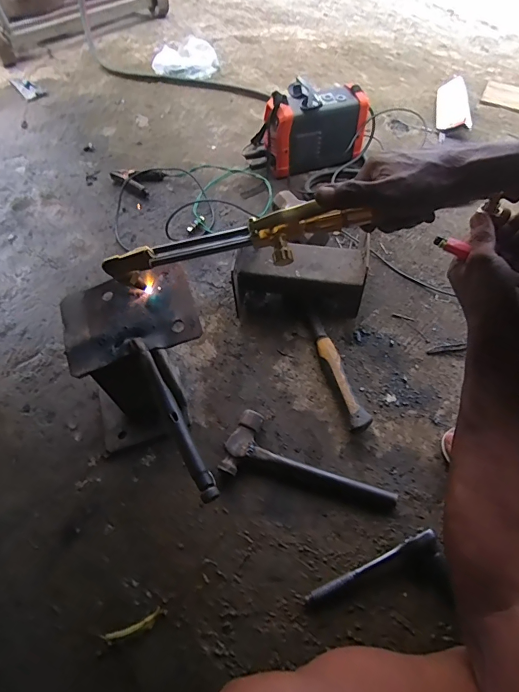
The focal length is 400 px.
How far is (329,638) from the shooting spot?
501 mm

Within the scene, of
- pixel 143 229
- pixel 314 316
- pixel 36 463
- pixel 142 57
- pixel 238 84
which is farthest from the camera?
pixel 142 57

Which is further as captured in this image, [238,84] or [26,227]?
[238,84]

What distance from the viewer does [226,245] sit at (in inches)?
16.51

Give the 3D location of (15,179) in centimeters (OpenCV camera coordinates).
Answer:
(-64.7, -44.2, 107.2)

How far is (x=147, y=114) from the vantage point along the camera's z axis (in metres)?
1.226

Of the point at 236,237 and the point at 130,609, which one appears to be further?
the point at 130,609

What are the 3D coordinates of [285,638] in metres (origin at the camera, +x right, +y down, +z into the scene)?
(0.033, 0.368, 0.506)

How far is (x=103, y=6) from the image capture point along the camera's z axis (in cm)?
151.3

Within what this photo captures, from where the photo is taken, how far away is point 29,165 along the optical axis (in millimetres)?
1108

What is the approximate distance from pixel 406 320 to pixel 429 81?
1187 mm

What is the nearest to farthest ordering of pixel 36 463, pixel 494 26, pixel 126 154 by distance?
pixel 36 463 < pixel 126 154 < pixel 494 26

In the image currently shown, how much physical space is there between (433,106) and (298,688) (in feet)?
5.062

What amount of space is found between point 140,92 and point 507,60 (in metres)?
1.600

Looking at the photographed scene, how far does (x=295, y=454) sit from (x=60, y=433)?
39.7 cm

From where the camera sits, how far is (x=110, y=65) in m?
1.401

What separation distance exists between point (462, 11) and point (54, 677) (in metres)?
3.034

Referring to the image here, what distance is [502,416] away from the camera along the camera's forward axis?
1.140 ft

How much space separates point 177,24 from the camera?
158.7cm

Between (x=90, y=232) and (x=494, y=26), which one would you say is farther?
(x=494, y=26)

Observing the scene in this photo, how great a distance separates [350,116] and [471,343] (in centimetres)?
81.1

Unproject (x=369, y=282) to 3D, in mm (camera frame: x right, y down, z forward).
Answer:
(232, -133, 828)

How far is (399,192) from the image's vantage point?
0.343 meters
